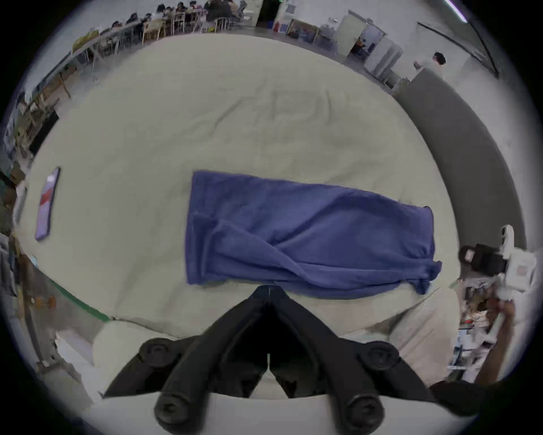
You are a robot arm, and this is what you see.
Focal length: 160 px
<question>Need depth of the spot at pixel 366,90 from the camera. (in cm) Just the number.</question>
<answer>66.5</answer>
